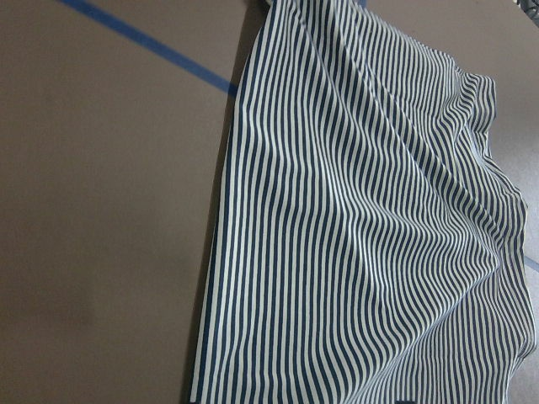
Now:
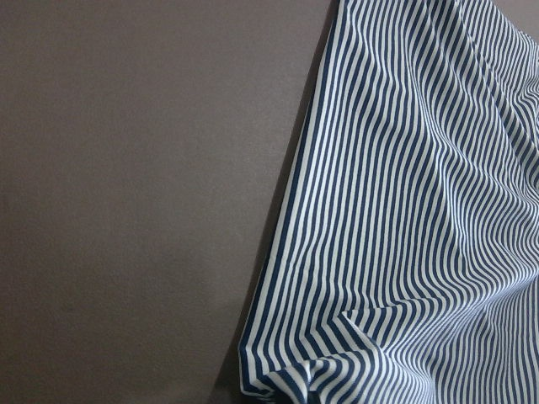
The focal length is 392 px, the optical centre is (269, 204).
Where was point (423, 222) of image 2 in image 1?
[343, 287]
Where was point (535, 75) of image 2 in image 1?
[454, 91]
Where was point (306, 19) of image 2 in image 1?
[203, 135]
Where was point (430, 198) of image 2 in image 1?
[348, 263]
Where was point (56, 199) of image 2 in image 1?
out of view
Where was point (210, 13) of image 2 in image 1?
[105, 170]
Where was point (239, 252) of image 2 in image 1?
[166, 382]
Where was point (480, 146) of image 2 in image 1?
[396, 194]
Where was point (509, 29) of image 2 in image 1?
[421, 56]
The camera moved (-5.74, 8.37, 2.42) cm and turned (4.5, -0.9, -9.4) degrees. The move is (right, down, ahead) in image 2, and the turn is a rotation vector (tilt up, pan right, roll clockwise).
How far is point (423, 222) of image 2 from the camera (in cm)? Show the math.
Same point in image 1: (343, 287)
Lens distortion: small
Without the rotation = (343, 287) rotated by (-4.5, 0.9, 9.4) degrees = (334, 332)
Parallax in y = 332 − 222 = 110 px
Pixels from centre = 332 − 204 = 128 px
Depth = (focal length × move down − pixels from centre × move ahead) / parallax = (392 × 8.37 − 128 × 2.42) / 110 = (3281.04 − 309.76) / 110 = 2971.28 / 110 = 27.0 cm
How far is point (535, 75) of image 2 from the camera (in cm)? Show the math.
Same point in image 1: (454, 91)
Lens distortion: small
Without the rotation = (454, 91) rotated by (-4.5, 0.9, 9.4) degrees = (472, 154)
Parallax in y = 154 − 75 = 79 px
Pixels from centre = 154 − 204 = -50 px
Depth = (focal length × move down − pixels from centre × move ahead) / parallax = (392 × 8.37 − (-50) × 2.42) / 79 = (3281.04 − (-121)) / 79 = 3402.04 / 79 = 43.1 cm
